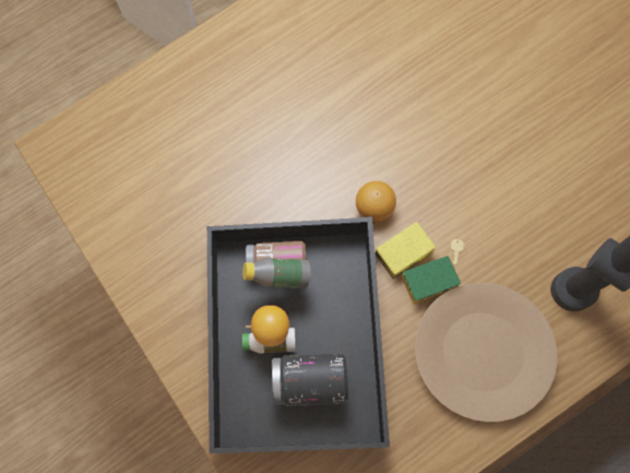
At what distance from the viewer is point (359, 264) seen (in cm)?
123.6

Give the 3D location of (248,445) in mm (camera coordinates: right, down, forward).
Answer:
(-118, 370, 1137)

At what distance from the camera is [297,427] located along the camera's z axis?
1.146 metres

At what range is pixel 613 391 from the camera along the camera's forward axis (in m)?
1.924

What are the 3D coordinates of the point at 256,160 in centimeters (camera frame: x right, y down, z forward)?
(-11.8, -15.2, 130.4)

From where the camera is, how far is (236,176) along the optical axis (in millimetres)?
1294

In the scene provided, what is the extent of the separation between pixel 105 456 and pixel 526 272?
4.442ft

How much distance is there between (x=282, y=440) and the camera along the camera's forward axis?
1.140 m

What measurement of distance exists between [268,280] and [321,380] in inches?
7.55

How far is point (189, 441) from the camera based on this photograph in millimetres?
1911

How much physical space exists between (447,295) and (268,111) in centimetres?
50.9

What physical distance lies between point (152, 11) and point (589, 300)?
5.285 ft

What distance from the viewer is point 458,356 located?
1183mm

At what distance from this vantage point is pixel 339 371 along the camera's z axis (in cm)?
108.7

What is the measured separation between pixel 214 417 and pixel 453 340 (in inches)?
17.68

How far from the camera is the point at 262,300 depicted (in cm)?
121.6

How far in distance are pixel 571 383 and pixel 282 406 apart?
1.676 ft

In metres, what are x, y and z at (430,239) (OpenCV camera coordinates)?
(0.217, 0.007, 1.253)
